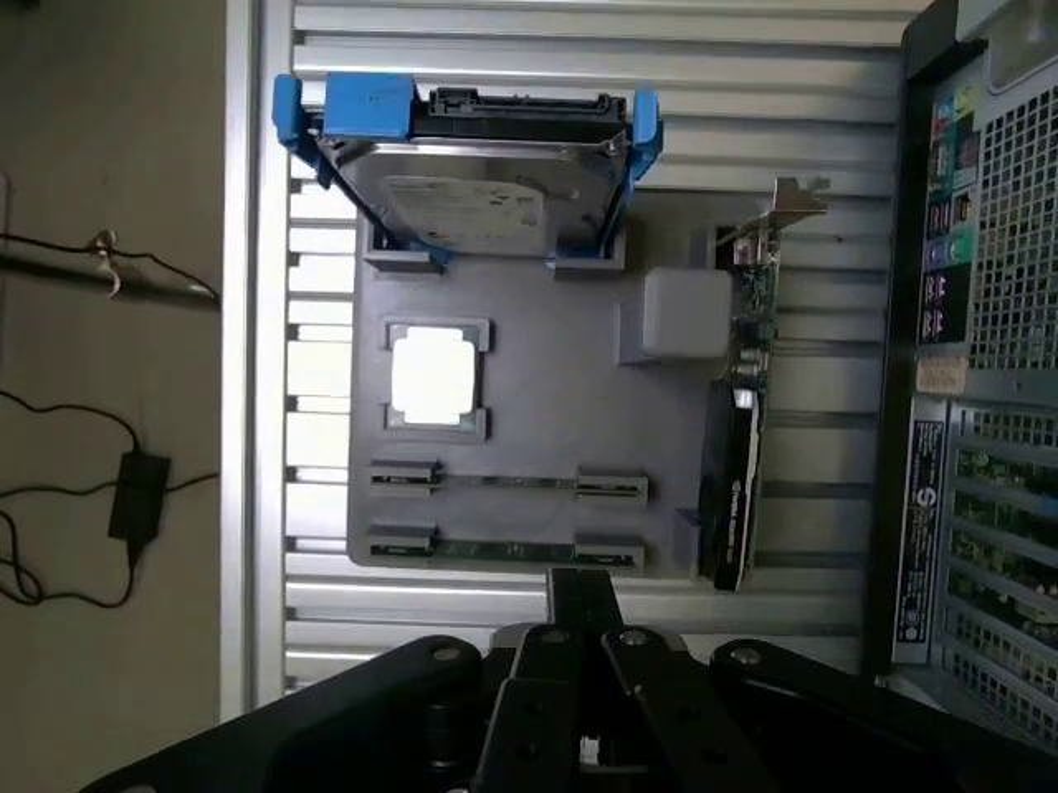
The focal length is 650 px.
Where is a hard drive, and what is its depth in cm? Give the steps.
Location: (453, 172)
Opposite edges: (304, 160), (634, 182)
Size in pixels = √((634 − 304)² + (182 − 160)²) = 331 px
Physical size ≈ 11.1 cm
Depth = focal length × physical size / size in pixels = 650 × 11.1 / 331 = 21.8 cm
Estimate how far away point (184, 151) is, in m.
1.248
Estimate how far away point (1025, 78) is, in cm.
26.5
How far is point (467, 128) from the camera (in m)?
0.198
